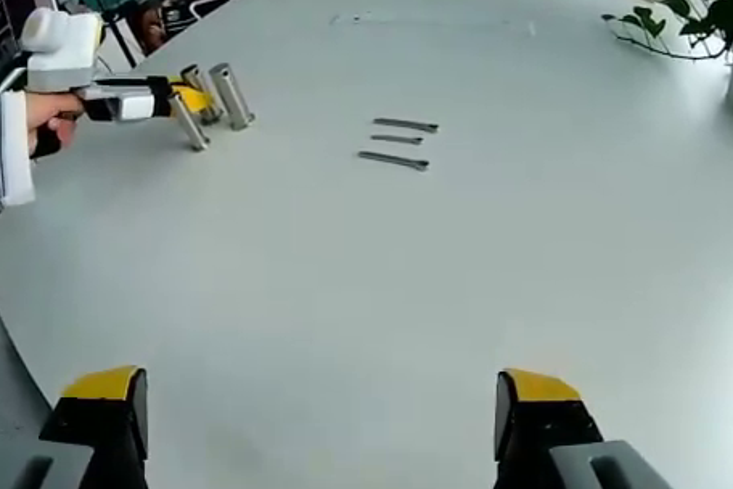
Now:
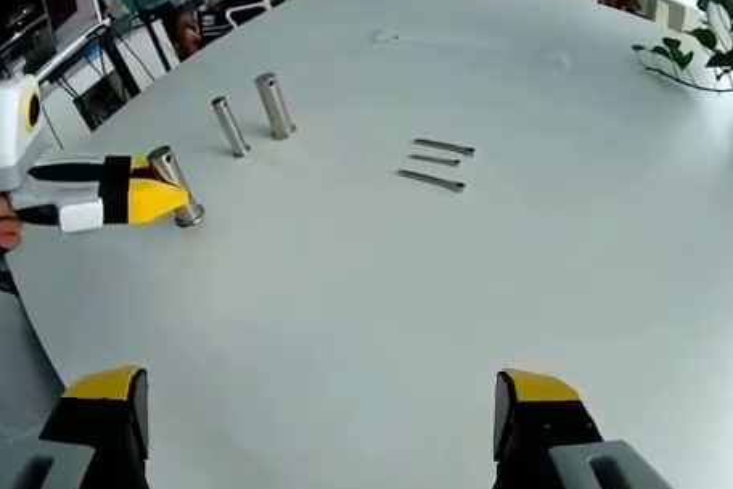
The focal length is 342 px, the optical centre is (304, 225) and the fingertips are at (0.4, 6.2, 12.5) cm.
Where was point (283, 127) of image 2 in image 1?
[241, 117]
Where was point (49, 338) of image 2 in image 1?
[27, 351]
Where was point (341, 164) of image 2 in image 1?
[301, 150]
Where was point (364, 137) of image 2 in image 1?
[323, 120]
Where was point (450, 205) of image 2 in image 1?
[415, 184]
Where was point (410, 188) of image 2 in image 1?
[373, 170]
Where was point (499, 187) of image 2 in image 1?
[465, 163]
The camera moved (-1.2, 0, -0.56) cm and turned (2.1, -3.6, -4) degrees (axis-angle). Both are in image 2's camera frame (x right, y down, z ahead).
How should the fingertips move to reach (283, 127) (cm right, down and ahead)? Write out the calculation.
Match in image 1: (241, 117)
Lens distortion: too large to triangulate
Estimated depth: about 32.1 cm
Right of the camera: about -2.0 cm
Down from the camera: about -9.5 cm
From the fingertips = (right, down, depth) - fingertips = (-2.0, -9.5, 32.1) - (0.4, 6.2, 12.5) = (-2.4, -15.7, 19.6) cm
Between the fingers? no
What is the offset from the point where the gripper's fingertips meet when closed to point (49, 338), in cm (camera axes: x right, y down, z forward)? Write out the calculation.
Match in image 1: (27, 351)
Lens distortion: too large to triangulate
Estimated depth: about 23.6 cm
Right of the camera: about -23.5 cm
Down from the camera: about 10.4 cm
From the fingertips = (right, down, depth) - fingertips = (-23.5, 10.4, 23.6) - (0.4, 6.2, 12.5) = (-23.9, 4.2, 11.1) cm
Between the fingers? no
